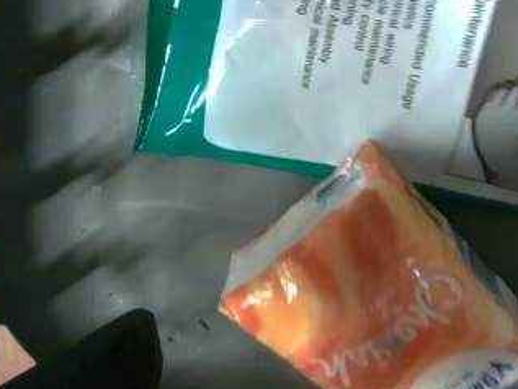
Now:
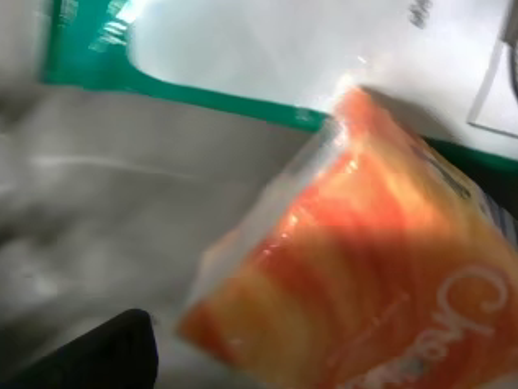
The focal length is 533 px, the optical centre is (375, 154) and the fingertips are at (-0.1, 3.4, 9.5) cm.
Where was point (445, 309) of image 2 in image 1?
[419, 303]
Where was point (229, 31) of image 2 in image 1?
[273, 114]
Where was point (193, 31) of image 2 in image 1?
[248, 114]
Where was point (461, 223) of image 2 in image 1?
[434, 242]
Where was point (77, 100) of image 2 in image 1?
[154, 163]
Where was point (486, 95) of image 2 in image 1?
[456, 153]
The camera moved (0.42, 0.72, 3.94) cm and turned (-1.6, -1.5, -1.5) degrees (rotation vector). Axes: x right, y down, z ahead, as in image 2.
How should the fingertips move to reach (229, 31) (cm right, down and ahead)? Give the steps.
In image 1: (273, 114)
Lens distortion: small
Corrected for the turn = (273, 114) rotated by (1.6, 1.5, 1.5) degrees = (288, 97)
Disparity in y = 97 - 31 = 66 px
Pixels from centre = 97 - 154 = -57 px
Depth = (focal length × move down - pixels from centre × move ahead) / disparity = (533 × 0.72 - (-57) × 3.94) / 66 = (383.76 - (-224.58)) / 66 = 608.34 / 66 = 9.2 cm
Right of the camera = (x - centre x) × depth / focal length = (229 - 375) × 9.2 / 533 = -2.5 cm
Down from the camera = (y - centre y) × depth / focal length = (31 - 154) × 9.2 / 533 = -2.1 cm
From the fingertips = (right, down, depth) - fingertips = (-2.5, -2.1, 9.2) - (-0.1, 3.4, 9.5) = (-2.4, -5.5, -0.3) cm
If I closed now, would that point be between the fingertips? no
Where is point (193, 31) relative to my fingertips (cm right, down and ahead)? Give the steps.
In image 1: (248, 114)
Lens distortion: small
Corrected for the turn = (248, 114) rotated by (1.6, 1.5, 1.5) degrees = (264, 96)
Disparity in x = 264 - 193 = 71 px
Pixels from centre = 264 - 375 = -111 px
Depth = (focal length × move right - pixels from centre × move ahead) / disparity = (533 × 0.42 - (-111) × 3.94) / 71 = (223.86 - (-437.34)) / 71 = 661.2 / 71 = 9.3 cm
Right of the camera = (x - centre x) × depth / focal length = (193 - 375) × 9.3 / 533 = -3.2 cm
Down from the camera = (y - centre y) × depth / focal length = (31 - 154) × 9.3 / 533 = -2.1 cm
From the fingertips = (right, down, depth) - fingertips = (-3.2, -2.1, 9.3) - (-0.1, 3.4, 9.5) = (-3.1, -5.5, -0.2) cm
If I closed now, would that point be between the fingertips? no
